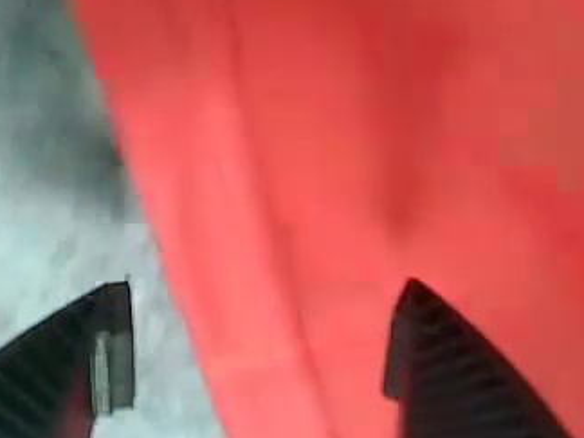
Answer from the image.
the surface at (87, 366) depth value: 12cm
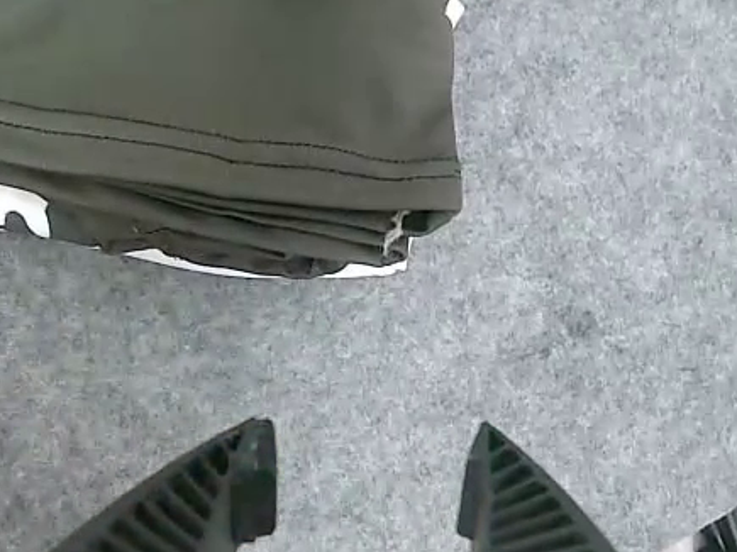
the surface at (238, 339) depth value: 26cm
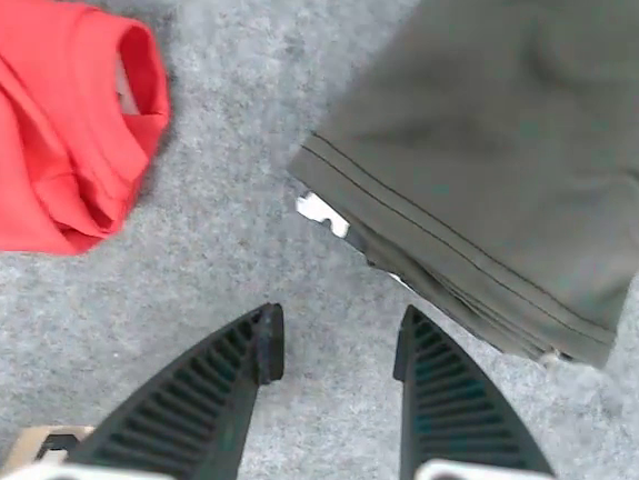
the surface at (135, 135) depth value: 21cm
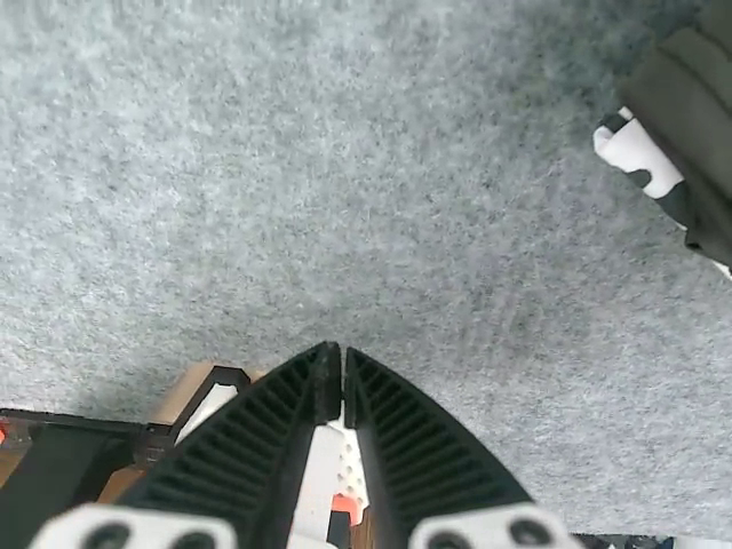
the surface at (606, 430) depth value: 23cm
